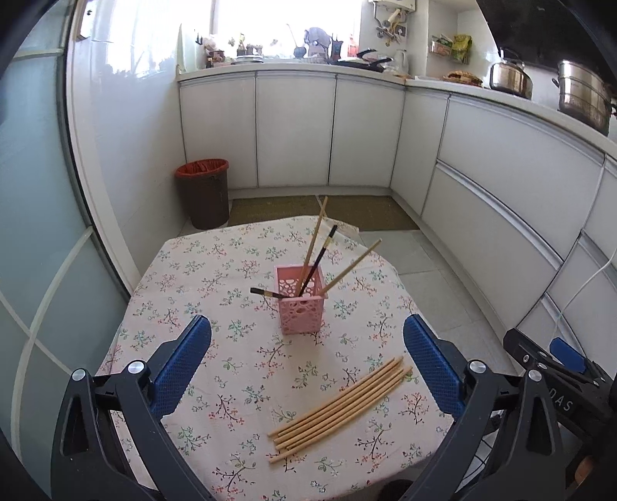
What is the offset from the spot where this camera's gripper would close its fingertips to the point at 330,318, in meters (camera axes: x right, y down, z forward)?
(0.040, 0.089, 0.304)

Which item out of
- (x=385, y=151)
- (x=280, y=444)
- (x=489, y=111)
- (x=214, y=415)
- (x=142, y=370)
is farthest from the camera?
(x=385, y=151)

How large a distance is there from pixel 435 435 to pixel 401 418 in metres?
0.07

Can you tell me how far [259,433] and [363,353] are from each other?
21.5 cm

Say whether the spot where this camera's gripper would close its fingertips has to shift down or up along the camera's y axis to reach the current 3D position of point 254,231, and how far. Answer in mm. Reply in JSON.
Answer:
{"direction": "up", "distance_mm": 90}

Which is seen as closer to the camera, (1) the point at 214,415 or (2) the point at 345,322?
(1) the point at 214,415

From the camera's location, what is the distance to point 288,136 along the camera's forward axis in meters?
1.14

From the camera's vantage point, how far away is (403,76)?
1159 millimetres

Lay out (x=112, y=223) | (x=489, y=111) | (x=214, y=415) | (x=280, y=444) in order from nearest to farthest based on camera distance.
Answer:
(x=280, y=444) < (x=214, y=415) < (x=112, y=223) < (x=489, y=111)

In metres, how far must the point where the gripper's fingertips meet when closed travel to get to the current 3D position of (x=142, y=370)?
0.09

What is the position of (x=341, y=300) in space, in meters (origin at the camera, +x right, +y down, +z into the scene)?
(0.065, 0.097, 0.468)

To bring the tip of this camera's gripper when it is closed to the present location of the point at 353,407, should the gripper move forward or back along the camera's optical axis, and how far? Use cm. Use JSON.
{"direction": "forward", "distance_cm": 16.4}

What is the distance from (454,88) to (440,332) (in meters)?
0.95

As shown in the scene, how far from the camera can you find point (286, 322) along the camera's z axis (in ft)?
1.24

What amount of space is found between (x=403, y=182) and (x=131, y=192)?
131.4cm

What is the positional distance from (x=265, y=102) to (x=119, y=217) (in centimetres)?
86.2

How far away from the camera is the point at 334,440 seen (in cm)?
25.6

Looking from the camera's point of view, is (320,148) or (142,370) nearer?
(142,370)

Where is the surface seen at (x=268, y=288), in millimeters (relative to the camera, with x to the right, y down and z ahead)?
(-83, 76, 485)

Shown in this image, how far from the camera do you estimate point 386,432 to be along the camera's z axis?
260mm

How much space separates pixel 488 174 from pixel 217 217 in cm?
119.3

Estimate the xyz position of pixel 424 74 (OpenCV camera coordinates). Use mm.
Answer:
(785, -1204, 1131)

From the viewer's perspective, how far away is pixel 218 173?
95.8cm

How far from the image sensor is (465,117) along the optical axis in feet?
2.21

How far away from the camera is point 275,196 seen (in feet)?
4.52

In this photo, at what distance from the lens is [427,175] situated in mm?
1008

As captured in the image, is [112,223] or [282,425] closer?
[282,425]
